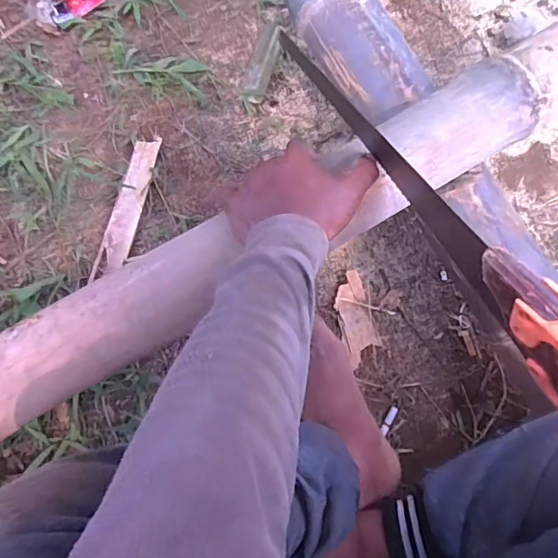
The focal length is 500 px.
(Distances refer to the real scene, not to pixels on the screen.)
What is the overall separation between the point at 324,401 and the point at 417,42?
22.33 inches

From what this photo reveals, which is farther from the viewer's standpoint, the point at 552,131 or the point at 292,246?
the point at 552,131

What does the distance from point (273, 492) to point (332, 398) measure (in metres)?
0.287

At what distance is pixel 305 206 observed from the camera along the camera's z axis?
40.6 cm

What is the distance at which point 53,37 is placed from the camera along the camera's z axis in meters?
0.719

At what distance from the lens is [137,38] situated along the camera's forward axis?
0.723m

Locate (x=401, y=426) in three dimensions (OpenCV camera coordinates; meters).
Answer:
(0.147, 0.177, 0.612)

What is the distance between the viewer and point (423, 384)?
62.3 centimetres

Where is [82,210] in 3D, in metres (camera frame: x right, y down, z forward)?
(-0.261, -0.091, 0.662)

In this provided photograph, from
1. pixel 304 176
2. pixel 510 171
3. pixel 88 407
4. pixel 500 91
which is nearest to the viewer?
pixel 304 176

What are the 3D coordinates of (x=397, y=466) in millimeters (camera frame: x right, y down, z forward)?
(132, 209, 568)

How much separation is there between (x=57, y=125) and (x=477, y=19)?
0.657 meters

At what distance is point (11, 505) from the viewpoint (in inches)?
10.89

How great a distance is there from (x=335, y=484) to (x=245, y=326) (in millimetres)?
217

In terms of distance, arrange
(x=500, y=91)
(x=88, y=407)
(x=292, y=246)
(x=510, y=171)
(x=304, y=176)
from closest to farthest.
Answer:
1. (x=292, y=246)
2. (x=304, y=176)
3. (x=500, y=91)
4. (x=88, y=407)
5. (x=510, y=171)

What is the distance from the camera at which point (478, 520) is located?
459 millimetres

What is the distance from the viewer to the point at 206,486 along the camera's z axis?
23.0 centimetres

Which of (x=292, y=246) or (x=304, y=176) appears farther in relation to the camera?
(x=304, y=176)

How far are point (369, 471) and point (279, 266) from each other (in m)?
0.280

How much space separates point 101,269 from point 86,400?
16.0 centimetres

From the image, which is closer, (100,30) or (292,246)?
(292,246)

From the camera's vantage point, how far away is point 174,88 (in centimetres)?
70.1

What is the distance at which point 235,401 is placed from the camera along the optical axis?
266 millimetres
